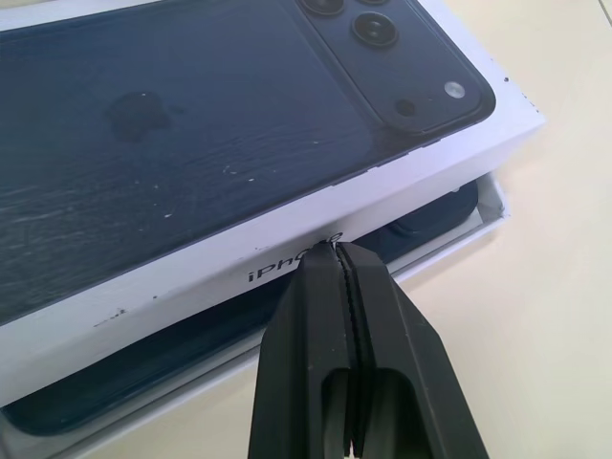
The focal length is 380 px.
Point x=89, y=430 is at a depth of 9.5 centimetres.
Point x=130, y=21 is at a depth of 10.6 centimetres.
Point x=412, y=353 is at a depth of 6.1 centimetres.
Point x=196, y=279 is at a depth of 8.4 centimetres.
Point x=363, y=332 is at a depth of 6.5 centimetres.
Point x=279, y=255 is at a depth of 9.1 centimetres.
